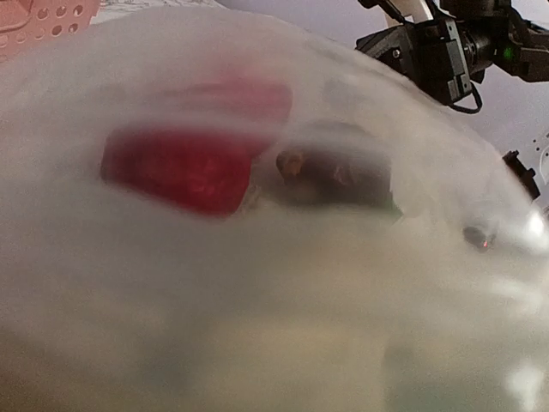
Prompt: Distance of the spot at column 525, row 127 from the lens? [inches] Round it.
Response: Around 19 inches.

Prompt: depth of the spot at column 423, row 64
[inches] Round it.
Response: The camera is 7 inches from the spot at column 423, row 64.

Prompt: How far is the spot at column 492, row 71 from me, looking through this camera? [inches] Round it.
Response: I'd estimate 18 inches.

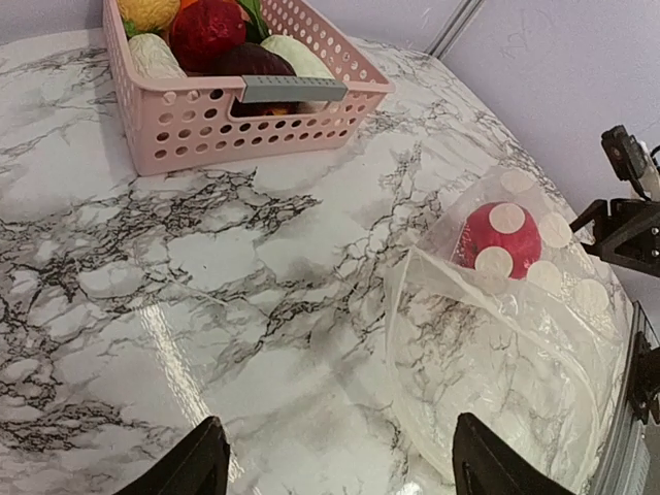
Prompt: Distance of the spot at column 302, row 283 from the lens? [inches] Round it.
Response: Around 9 inches.

Prompt: depth of the spot at column 453, row 389
[inches] Round it.
Response: The camera is 9 inches from the spot at column 453, row 389.

Prompt: How far is the spot at column 262, row 456 from me, looking through this camera? [inches] Round it.
Response: I'd estimate 6 inches.

